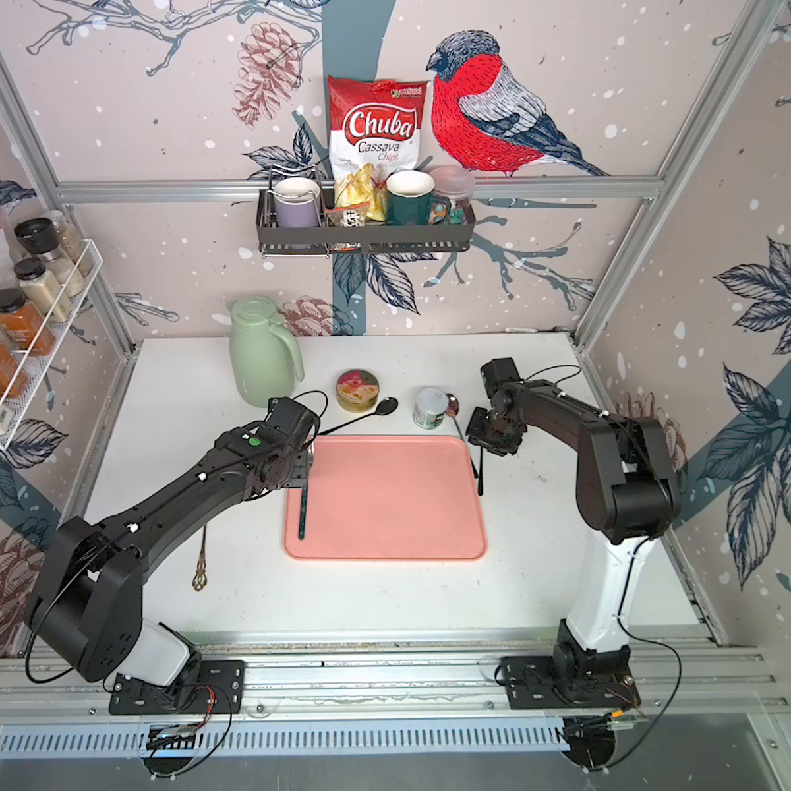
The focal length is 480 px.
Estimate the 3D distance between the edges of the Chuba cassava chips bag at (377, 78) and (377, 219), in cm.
22.5
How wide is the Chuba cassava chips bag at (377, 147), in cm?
18.4
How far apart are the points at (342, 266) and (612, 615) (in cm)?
84.9
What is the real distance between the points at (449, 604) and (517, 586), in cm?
12.8
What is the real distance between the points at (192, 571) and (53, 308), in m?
0.513
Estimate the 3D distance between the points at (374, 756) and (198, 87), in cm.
110.0
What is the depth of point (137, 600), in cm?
44.2
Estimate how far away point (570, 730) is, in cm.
71.4
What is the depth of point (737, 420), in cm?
80.8
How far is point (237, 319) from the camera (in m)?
0.947
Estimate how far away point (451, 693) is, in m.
0.740
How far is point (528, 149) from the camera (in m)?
0.934
